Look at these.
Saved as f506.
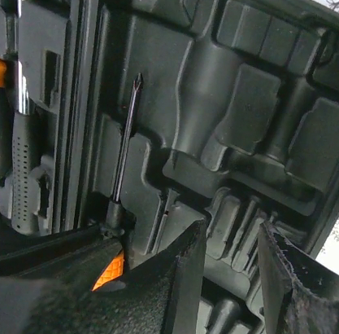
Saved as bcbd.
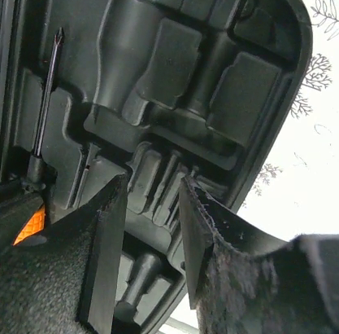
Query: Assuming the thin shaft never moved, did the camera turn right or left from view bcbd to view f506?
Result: left
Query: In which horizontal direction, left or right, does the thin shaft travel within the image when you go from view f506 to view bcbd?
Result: left
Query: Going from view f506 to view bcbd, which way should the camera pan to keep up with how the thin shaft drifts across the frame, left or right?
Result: left
